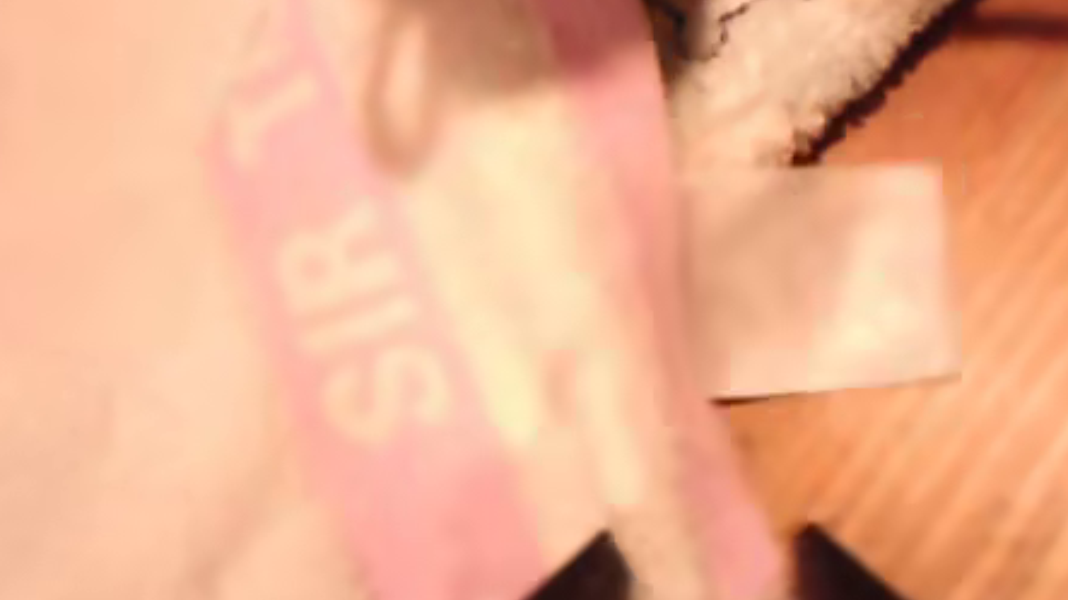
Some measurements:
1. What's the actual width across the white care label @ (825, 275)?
About 3.3 centimeters, judging by the image.
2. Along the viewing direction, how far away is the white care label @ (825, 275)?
Its depth is about 14.2 centimeters.
